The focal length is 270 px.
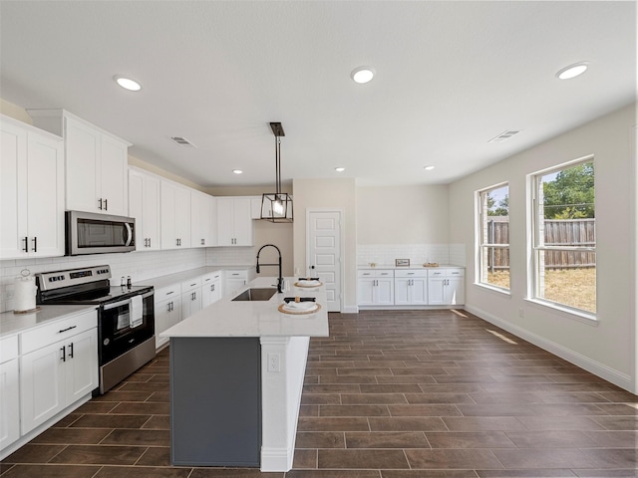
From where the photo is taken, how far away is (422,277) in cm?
552

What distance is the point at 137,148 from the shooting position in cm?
352

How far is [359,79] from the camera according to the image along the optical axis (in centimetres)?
200

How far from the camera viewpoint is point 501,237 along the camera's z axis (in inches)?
178

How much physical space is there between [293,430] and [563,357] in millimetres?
3307

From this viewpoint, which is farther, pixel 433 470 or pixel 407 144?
pixel 407 144

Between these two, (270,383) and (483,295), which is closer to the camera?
(270,383)

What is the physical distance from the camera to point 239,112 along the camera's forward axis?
2.53m

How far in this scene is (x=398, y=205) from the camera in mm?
6133

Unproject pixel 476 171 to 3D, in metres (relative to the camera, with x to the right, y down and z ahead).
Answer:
(2.84, -1.22, 4.95)

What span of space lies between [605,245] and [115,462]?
4.52m

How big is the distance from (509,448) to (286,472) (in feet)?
5.02

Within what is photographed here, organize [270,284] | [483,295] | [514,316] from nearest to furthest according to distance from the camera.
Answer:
[270,284]
[514,316]
[483,295]

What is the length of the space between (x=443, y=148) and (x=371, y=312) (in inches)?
128

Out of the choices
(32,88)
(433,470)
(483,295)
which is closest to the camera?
(433,470)

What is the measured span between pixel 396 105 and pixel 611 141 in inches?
85.3

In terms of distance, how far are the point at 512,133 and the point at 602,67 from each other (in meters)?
1.24

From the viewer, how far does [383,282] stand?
5547 mm

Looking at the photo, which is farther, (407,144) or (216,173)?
(216,173)

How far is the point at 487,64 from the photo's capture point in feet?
6.09

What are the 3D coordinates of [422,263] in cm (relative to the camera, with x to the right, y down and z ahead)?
(231, 55, 611)

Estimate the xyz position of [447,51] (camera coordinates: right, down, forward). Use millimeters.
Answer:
(807, -1183, 1722)

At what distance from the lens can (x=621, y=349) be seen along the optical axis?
2582 mm
